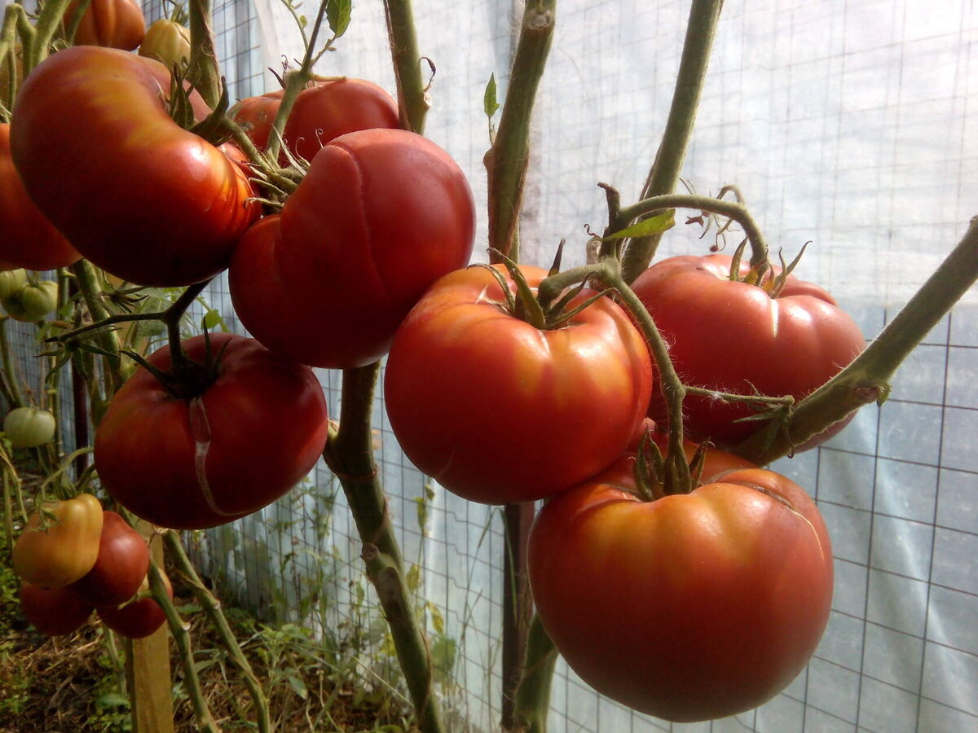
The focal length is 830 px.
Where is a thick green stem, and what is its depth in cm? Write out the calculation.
Position in the image: (654, 348)
Endpoints: (590, 265), (689, 489)
Size in the image = sqrt((689 - 590)**2 + (489 - 265)**2) = 245 px
Physical size ~ 7.8 cm
Distance = focal length * physical size / size in the image = 830 * 7.8 / 245 = 26.4 cm
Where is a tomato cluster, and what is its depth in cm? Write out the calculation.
Position in the image: (84, 570)
Endpoints: (25, 527), (158, 626)
Size in the image = sqrt((158 - 25)**2 + (626 - 527)**2) = 166 px
Physical size ~ 14.9 cm
Distance = focal length * physical size / size in the image = 830 * 14.9 / 166 = 74.5 cm
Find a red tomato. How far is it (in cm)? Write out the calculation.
Position in the image: (684, 590)
Endpoints: (531, 585), (830, 596)
Size in the image = sqrt((830 - 531)**2 + (596 - 585)**2) = 299 px
Physical size ~ 9.4 cm
Distance = focal length * physical size / size in the image = 830 * 9.4 / 299 = 26.1 cm
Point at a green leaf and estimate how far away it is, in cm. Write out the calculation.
Position in the image: (647, 226)
Endpoints: (605, 239), (675, 217)
Size in the image = sqrt((675 - 605)**2 + (239 - 217)**2) = 73 px
Physical size ~ 2.3 cm
Distance = focal length * physical size / size in the image = 830 * 2.3 / 73 = 26.2 cm
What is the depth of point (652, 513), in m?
0.262
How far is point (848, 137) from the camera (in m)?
0.758
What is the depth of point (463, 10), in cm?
102.6
